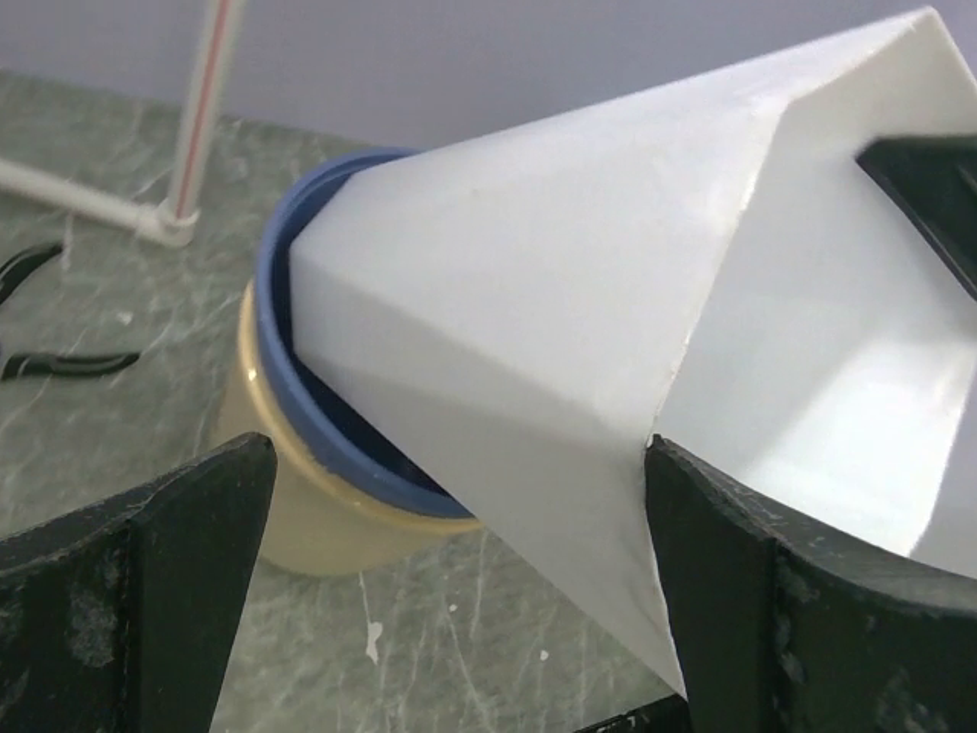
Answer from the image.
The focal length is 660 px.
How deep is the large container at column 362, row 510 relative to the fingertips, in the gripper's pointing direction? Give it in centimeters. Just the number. 8.7
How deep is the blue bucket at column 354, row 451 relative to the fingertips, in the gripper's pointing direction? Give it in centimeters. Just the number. 9.7
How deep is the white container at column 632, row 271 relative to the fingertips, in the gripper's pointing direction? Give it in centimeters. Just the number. 4.4
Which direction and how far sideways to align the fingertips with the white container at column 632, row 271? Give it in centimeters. 4.4 to the right
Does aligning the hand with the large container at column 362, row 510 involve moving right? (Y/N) N
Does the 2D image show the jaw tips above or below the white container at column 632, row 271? below
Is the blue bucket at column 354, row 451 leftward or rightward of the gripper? left
